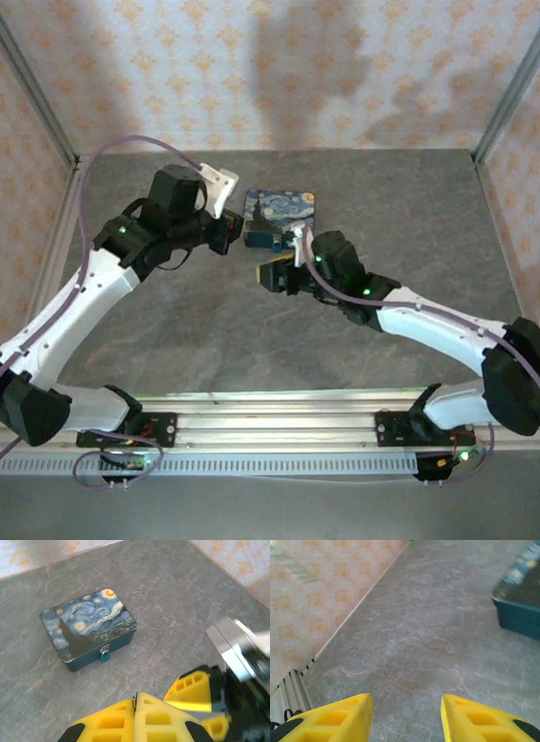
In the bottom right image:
Compute the distance along the gripper's forward axis from the finger tips to the box near <519, 613>.
A: 34.2 cm
B: 9.1 cm
C: 22.0 cm
D: 14.1 cm
D

What two moves in the plane at right angles to the fingers would put the TCP in line with the box near <519, 613>?
A: right by 14.9 cm, up by 0.9 cm
B: left by 14.9 cm, up by 0.9 cm
A

